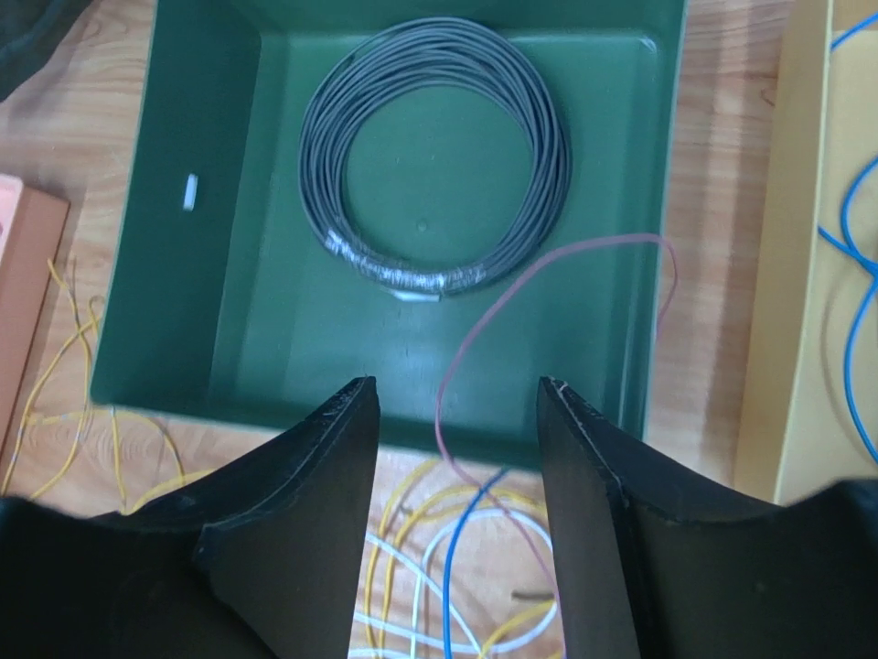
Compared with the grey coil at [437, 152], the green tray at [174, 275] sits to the left in the photo.
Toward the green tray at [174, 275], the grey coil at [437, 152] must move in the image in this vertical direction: down.
